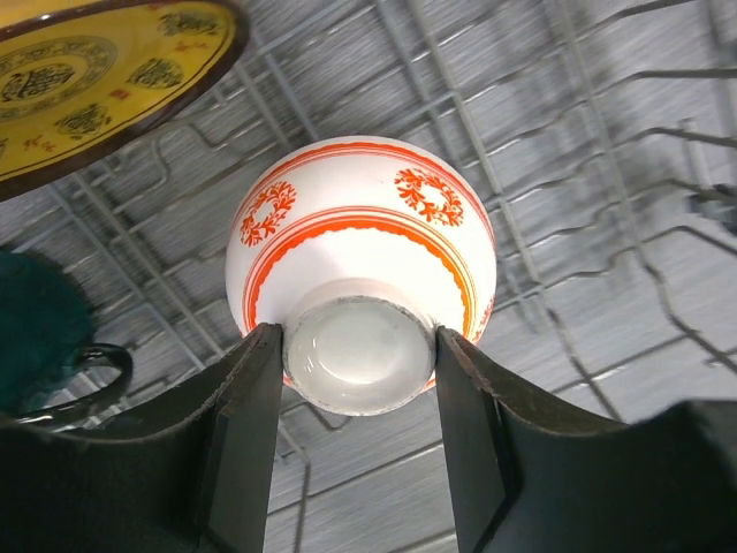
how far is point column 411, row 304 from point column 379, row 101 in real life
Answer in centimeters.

13.0 centimeters

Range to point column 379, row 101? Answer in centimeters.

22.4 centimeters

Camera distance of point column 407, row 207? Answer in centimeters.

14.8 centimeters

